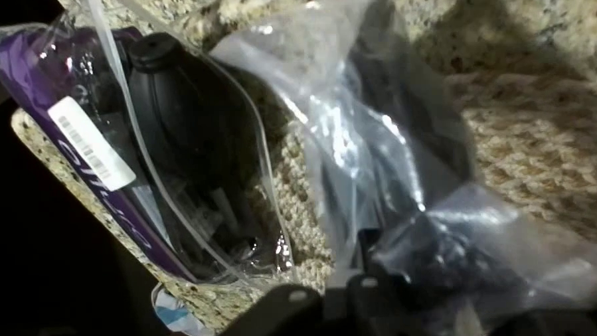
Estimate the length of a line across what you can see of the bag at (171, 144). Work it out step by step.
Actual size ≈ 20.2 cm
Edges: (62, 14), (278, 272)
Size in the image = √((278 − 62)² + (272 − 14)²) = 336 px
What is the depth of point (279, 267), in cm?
36.0
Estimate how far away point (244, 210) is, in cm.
33.4
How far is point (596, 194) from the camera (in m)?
0.259
